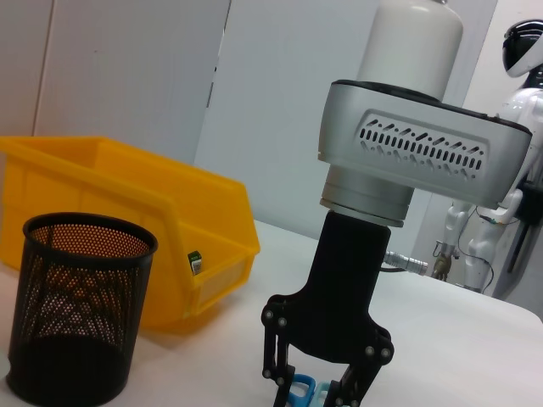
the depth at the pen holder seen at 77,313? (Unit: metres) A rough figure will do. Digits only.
0.32
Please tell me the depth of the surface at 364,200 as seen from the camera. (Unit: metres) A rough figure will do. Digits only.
0.30
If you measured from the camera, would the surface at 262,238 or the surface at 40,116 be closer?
surface at 40,116
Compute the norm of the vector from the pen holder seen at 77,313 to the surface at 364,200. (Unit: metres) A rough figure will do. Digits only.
0.18
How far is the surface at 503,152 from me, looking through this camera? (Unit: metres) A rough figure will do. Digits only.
0.27
